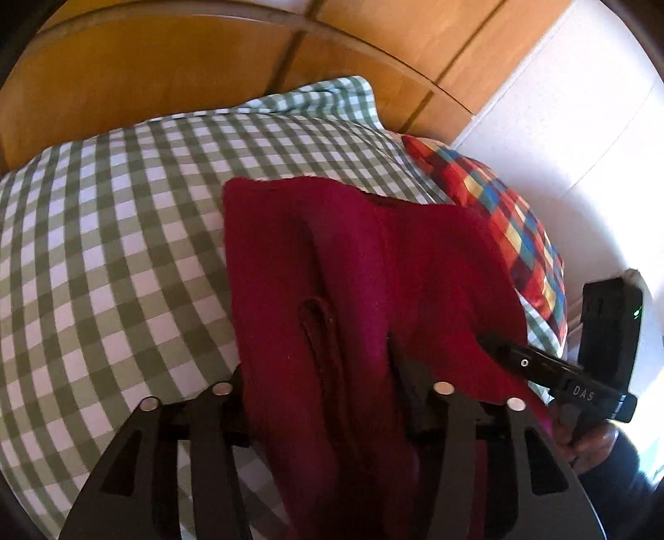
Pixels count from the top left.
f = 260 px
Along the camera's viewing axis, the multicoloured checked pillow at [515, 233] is 32.3 cm out.
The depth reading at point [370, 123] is 35.0 cm.
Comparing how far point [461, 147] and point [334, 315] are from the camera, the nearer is point [334, 315].
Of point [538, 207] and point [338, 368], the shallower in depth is point [338, 368].
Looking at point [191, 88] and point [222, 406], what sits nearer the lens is point [222, 406].
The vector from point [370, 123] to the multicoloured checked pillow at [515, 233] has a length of 28.5 cm.
